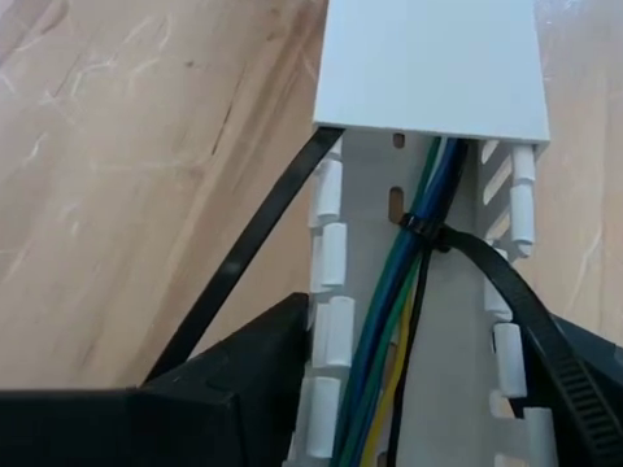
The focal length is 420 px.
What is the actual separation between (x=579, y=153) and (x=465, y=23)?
8.4cm

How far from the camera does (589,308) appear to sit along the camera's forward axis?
0.428 ft

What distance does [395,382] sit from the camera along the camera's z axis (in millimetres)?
116

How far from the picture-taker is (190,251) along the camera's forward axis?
0.14 meters

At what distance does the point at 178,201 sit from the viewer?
0.15 meters

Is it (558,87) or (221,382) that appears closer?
(221,382)

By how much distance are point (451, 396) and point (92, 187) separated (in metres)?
0.14

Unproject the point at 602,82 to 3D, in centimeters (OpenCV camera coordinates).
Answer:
(12.2, -6.4, 16.5)

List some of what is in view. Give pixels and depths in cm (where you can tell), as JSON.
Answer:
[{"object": "cables", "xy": [415, 317]}, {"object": "black zip tie", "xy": [423, 231]}, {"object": "white slotted rail", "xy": [329, 247], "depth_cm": 8.8}]

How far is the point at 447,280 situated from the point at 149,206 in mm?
101

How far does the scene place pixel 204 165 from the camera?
0.15m

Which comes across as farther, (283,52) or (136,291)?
(283,52)

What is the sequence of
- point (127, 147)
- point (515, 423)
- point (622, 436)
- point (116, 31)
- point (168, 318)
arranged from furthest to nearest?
point (116, 31) → point (127, 147) → point (168, 318) → point (515, 423) → point (622, 436)

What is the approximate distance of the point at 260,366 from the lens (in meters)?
0.07

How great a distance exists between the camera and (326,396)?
3.25 inches

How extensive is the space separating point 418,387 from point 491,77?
84 mm

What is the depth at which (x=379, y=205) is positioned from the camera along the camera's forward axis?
0.440 feet

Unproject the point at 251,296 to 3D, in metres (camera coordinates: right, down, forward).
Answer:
(-0.019, 0.020, 0.135)
